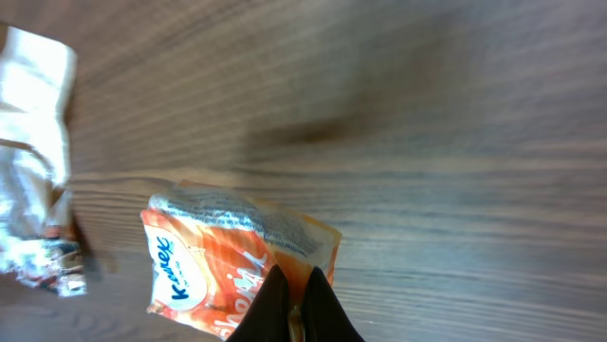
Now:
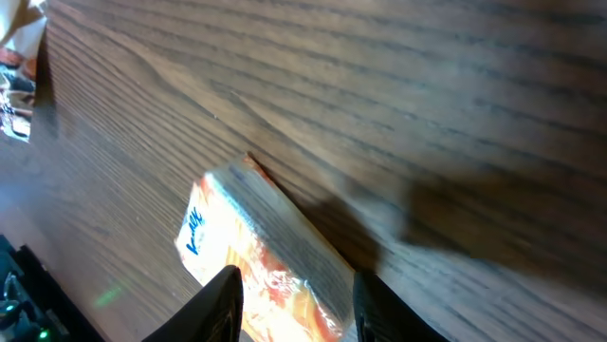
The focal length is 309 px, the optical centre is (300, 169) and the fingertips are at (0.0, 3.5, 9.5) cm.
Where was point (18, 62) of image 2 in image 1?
[59, 232]
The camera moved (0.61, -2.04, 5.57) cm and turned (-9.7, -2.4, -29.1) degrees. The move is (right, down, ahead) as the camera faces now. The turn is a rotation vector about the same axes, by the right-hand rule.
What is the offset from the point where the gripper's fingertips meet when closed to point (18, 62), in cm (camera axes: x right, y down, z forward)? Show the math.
Same point in image 1: (59, 232)
Lens distortion: small
With the camera's turn undone = (59, 232) rotated by (9.7, 2.4, 29.1) degrees = (89, 61)
Shift in x = 89 - 18 = 71 px
Pixels from centre = 89 - 300 = -211 px
Depth = (focal length · move right - pixels from centre · move ahead) / shift = (309 · 0.61 - (-211) · 5.57) / 71 = (188.49 - (-1175.27)) / 71 = 1363.76 / 71 = 19.2 cm
Right of the camera ≈ -17.7 cm
Down from the camera ≈ -6.8 cm
From the fingertips = (right, down, depth) - fingertips = (-17.7, -6.8, 19.2) - (0.0, 3.5, 9.5) = (-17.7, -10.3, 9.7) cm
Would closing now pinch that exact spot? no
